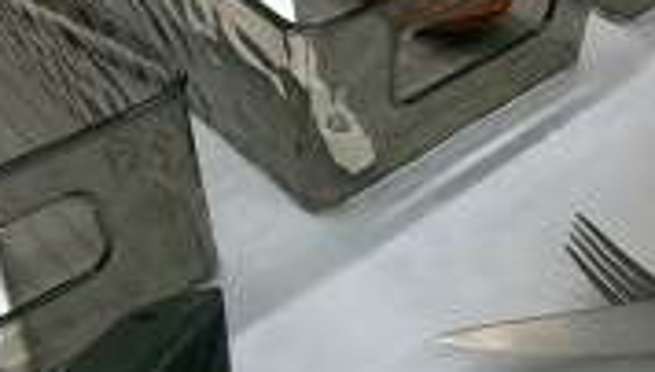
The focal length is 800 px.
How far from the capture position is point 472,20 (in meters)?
0.346

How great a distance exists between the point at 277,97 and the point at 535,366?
4.68 inches

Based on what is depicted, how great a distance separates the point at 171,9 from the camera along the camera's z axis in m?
0.302

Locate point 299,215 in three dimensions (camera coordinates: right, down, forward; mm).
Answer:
(-9, 11, 291)

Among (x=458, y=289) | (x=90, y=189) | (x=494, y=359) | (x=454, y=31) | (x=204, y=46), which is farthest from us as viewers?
(x=454, y=31)

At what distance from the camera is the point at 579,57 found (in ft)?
1.154

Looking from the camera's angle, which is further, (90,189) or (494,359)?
(494,359)

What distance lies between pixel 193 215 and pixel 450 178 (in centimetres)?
10.1

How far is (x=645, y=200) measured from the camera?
28.7 centimetres

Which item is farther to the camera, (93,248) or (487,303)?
(93,248)

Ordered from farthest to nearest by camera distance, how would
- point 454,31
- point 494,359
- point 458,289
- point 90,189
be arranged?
1. point 454,31
2. point 458,289
3. point 494,359
4. point 90,189

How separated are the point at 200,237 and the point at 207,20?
2.93 inches

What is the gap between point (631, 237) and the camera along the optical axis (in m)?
0.275

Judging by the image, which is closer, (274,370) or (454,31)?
(274,370)

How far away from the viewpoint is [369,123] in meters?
0.276

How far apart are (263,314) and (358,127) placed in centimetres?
7.0

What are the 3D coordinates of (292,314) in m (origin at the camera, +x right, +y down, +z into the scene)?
(-0.011, 0.041, 0.259)

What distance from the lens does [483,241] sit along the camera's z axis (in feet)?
0.908

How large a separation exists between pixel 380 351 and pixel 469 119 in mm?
110

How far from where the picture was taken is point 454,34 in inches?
14.10

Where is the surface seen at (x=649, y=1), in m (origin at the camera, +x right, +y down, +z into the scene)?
(0.152, -0.088, 0.369)

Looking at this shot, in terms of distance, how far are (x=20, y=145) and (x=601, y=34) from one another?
24.8 cm

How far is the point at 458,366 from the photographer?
9.48 inches
